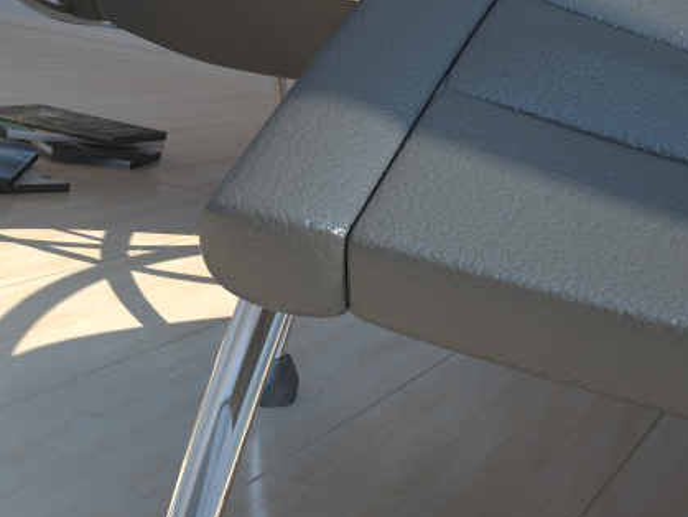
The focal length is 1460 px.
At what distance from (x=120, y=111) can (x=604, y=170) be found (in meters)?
2.89

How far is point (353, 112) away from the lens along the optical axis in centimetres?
66

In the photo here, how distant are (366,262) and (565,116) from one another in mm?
145

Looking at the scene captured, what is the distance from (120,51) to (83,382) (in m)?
3.64

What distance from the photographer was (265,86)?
4.51m

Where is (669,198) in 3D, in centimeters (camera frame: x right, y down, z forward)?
(14, -3, 63)

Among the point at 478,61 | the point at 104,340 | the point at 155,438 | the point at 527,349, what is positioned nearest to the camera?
the point at 527,349

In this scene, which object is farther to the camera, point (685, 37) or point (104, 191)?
point (104, 191)

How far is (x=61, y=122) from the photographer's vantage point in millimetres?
2714

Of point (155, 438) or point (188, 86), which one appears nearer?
point (155, 438)

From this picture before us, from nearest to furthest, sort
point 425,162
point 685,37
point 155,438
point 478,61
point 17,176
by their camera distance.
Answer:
point 425,162
point 478,61
point 685,37
point 155,438
point 17,176

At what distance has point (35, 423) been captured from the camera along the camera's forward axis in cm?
131

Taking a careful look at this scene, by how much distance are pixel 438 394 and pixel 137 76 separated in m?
2.83

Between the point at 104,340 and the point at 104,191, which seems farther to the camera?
the point at 104,191

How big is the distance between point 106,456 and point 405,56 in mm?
653

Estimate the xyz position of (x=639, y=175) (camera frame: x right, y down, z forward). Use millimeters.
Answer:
(128, -37, 644)

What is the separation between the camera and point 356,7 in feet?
2.52

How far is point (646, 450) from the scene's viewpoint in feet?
4.99

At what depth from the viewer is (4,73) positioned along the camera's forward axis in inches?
151

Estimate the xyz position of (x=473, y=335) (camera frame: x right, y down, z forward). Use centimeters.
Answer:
(5, 3, 59)

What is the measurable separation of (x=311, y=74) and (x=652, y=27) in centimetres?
20

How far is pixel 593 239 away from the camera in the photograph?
60cm

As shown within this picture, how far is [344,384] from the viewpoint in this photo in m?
1.57
